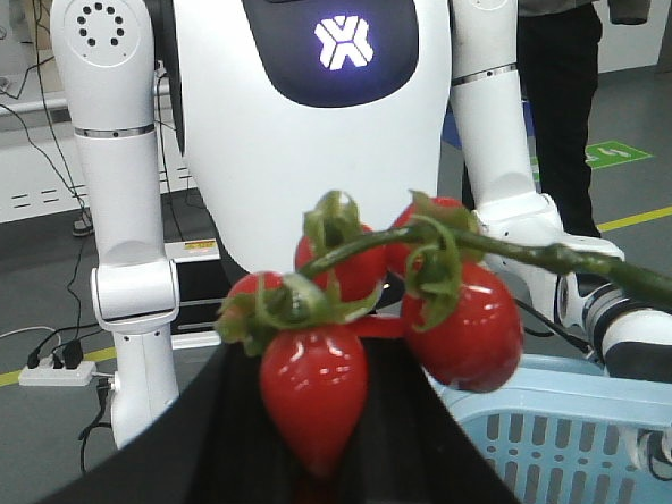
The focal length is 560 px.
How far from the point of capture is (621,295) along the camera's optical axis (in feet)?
1.437

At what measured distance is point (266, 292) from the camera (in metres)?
0.097

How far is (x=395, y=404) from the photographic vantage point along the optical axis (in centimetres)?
9.3

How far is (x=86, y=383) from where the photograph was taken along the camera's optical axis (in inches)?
70.18

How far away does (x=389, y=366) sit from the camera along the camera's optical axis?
99 millimetres

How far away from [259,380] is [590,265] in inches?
2.49

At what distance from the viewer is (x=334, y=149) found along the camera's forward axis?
0.561m

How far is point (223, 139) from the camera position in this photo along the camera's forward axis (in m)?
0.556

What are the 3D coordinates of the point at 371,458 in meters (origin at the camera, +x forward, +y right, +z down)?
(0.082, 0.005, 0.029)

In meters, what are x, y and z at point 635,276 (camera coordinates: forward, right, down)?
(0.111, 0.057, 0.005)

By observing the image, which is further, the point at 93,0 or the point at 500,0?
the point at 500,0

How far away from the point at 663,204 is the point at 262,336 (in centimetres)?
300.3

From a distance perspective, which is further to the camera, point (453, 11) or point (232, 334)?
point (453, 11)

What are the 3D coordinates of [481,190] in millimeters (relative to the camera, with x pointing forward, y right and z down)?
(733, 189, -81)

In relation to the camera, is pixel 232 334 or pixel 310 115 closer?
pixel 232 334

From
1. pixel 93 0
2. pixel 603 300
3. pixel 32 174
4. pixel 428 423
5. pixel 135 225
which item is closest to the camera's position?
pixel 428 423

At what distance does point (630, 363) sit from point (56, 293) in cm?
227.5

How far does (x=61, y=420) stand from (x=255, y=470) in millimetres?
1823

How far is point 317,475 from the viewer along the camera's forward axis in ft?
0.305

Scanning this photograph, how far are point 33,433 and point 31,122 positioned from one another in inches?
40.78

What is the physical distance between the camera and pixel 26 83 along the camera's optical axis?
6.197 ft

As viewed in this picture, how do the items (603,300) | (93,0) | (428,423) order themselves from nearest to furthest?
(428,423)
(603,300)
(93,0)

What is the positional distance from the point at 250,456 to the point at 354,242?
0.040m
